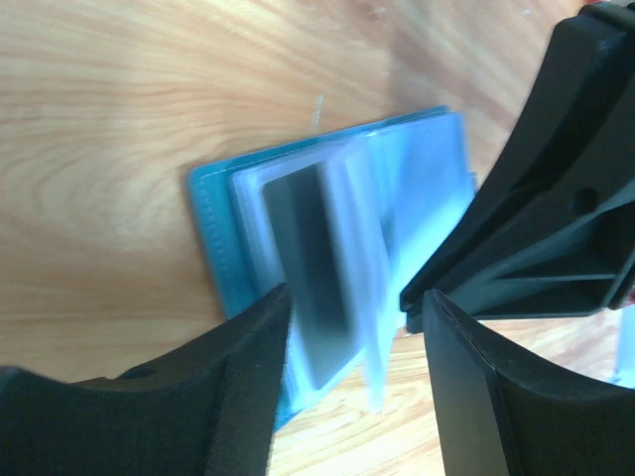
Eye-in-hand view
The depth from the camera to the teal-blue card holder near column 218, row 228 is 0.142 metres.
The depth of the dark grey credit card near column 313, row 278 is 0.161 metres.
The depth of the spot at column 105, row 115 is 0.123 metres.
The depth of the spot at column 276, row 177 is 0.146 metres.
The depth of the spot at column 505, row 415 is 0.063 metres.
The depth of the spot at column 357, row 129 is 0.188 metres.
